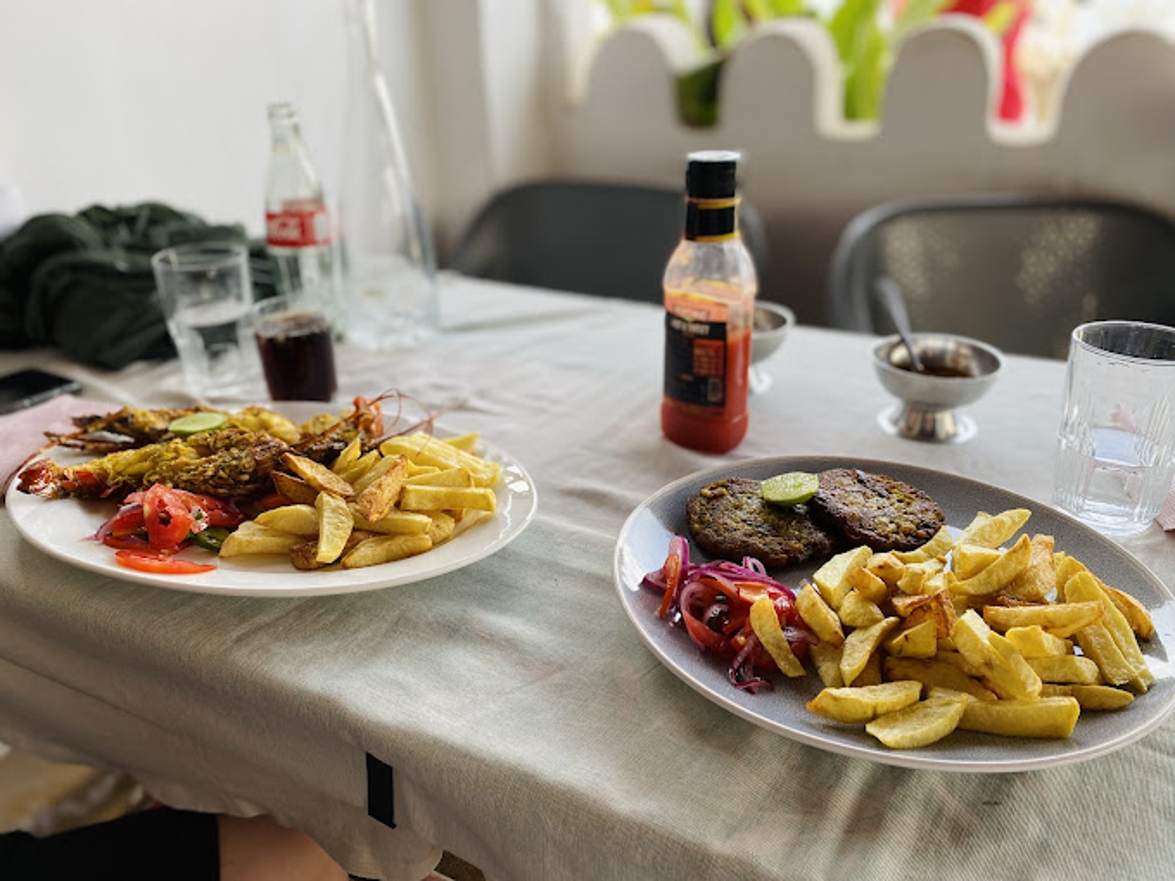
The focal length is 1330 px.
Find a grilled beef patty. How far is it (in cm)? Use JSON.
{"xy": [752, 526], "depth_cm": 71.8}
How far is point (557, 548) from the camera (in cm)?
75.5
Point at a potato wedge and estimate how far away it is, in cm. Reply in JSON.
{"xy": [1111, 626], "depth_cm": 61.0}
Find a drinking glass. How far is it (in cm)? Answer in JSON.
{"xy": [209, 315], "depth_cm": 100.4}
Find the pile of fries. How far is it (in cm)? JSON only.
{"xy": [970, 638], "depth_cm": 59.0}
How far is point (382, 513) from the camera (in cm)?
69.4
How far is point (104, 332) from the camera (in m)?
1.050
